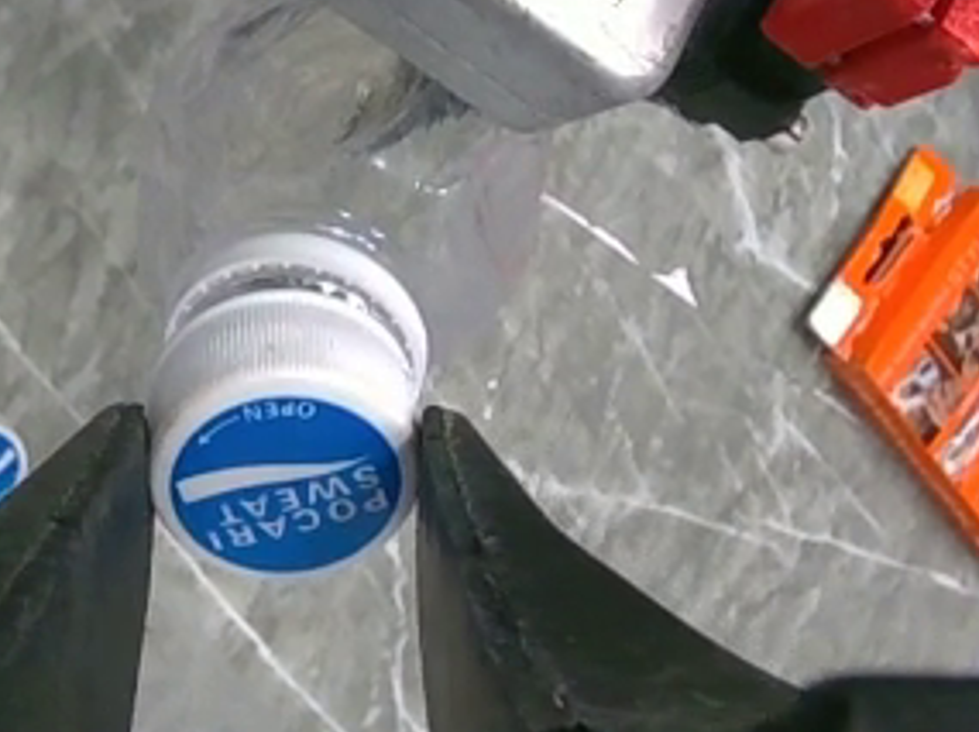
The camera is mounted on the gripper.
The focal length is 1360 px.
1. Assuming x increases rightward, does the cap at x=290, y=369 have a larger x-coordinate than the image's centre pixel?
no
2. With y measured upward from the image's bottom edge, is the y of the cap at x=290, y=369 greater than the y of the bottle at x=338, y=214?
no
